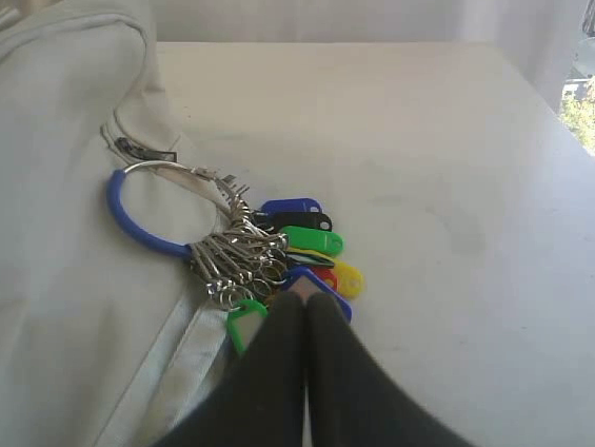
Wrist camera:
How far away from the viewer does the point at [231, 116] sit? (Unit: inches) -> Around 21.1 inches.
Is the point at [564, 186] less than 34 inches away from where the picture was taken? Answer yes or no. -> yes
Check: the point at [235, 12] nearer than 40 inches to camera? Answer yes or no. -> yes
Which object lies further away from the lens, the point at [402, 27] or the point at [106, 96]? -> The point at [402, 27], it's more distant.
